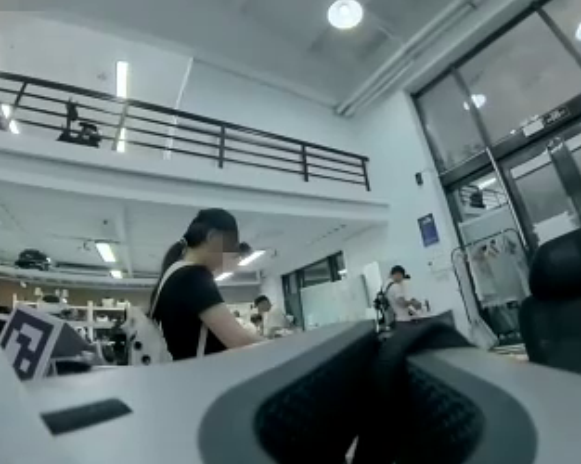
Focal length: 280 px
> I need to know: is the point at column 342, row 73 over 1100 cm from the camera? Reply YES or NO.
NO
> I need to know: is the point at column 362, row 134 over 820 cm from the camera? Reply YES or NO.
NO
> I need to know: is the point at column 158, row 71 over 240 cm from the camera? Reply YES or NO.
YES
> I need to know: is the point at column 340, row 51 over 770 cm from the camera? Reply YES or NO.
NO
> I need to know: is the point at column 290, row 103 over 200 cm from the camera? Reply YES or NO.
YES
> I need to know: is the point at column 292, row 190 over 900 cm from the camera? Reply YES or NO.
NO
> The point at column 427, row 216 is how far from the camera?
About 388 cm
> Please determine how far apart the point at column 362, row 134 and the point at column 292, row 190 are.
About 241 cm
